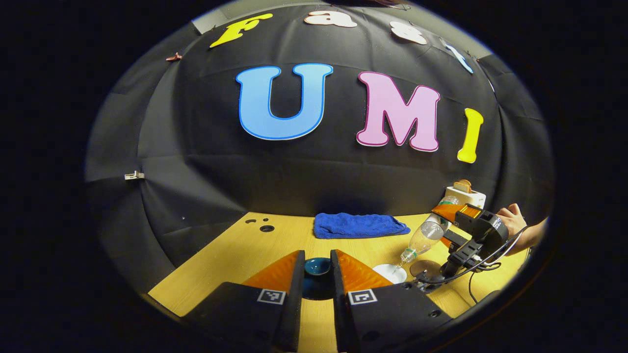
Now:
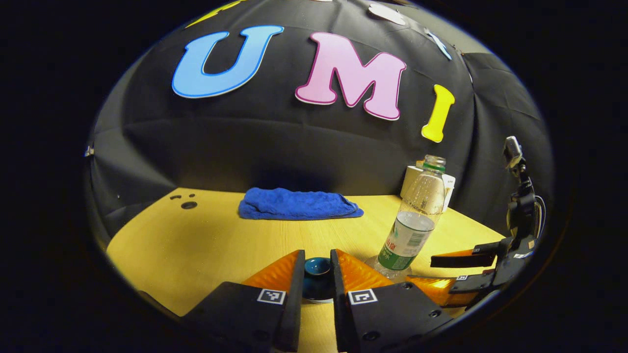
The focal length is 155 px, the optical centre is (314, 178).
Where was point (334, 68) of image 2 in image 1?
[384, 111]
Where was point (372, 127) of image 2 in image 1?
[417, 159]
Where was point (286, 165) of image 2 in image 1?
[350, 195]
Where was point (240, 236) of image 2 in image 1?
[316, 252]
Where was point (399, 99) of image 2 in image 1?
[437, 131]
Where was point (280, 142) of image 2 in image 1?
[346, 177]
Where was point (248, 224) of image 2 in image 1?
[323, 243]
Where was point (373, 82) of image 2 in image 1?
[415, 119]
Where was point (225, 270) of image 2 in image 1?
hidden
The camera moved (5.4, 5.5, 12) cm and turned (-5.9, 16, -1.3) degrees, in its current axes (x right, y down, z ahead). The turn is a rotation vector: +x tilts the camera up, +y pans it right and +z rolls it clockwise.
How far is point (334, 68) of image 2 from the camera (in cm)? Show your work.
Same point in image 1: (384, 111)
Lens distortion: too large to triangulate
Estimated depth ≈ 32.9 cm
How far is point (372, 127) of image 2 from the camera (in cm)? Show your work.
Same point in image 1: (417, 159)
Lens distortion: too large to triangulate
Estimated depth ≈ 43.6 cm
